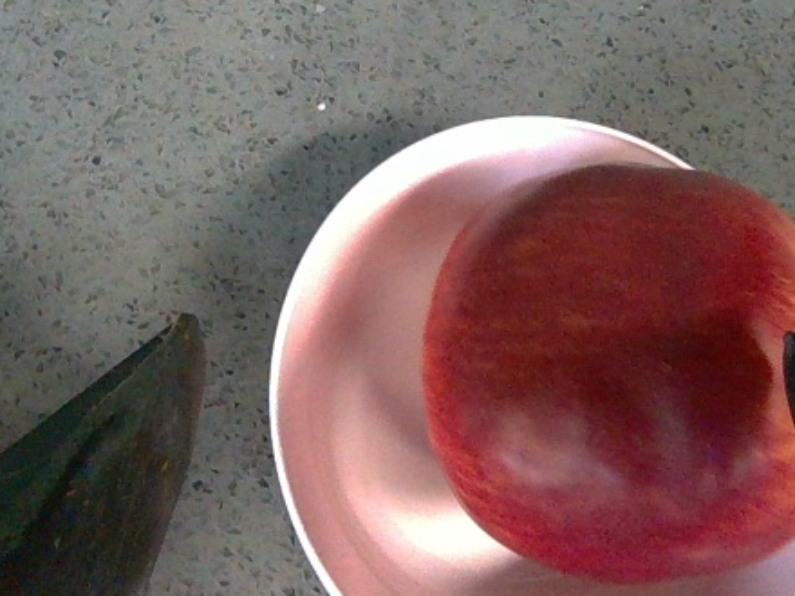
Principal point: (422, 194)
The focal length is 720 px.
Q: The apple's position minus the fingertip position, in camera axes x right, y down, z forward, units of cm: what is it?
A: (2.1, -0.4, 0.8)
